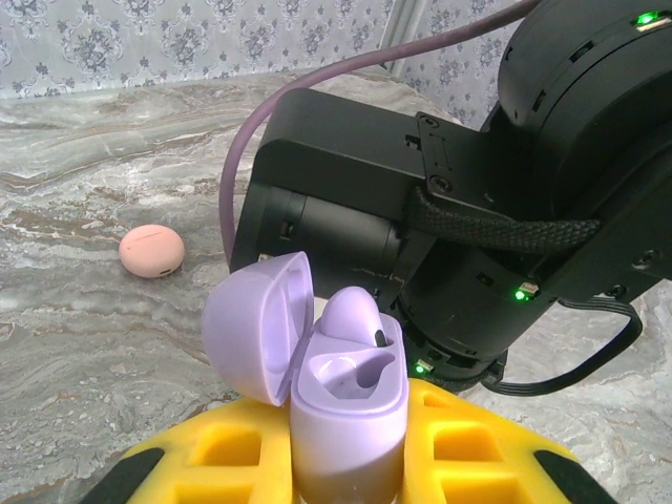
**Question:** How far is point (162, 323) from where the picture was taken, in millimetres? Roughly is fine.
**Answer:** 311 mm.

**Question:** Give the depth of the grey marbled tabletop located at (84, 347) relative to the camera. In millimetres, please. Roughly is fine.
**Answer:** 283 mm.

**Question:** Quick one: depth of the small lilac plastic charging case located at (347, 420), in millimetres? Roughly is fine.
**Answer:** 58 mm.

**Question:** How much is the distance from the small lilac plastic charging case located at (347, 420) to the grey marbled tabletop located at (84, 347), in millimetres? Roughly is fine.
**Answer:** 289 mm.

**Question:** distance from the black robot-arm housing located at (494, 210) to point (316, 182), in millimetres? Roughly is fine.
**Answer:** 50 mm.

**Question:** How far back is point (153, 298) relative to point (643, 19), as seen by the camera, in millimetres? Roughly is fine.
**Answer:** 229 mm.

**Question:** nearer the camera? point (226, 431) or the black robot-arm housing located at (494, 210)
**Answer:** Point (226, 431).

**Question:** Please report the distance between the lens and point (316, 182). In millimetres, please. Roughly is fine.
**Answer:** 120 mm.

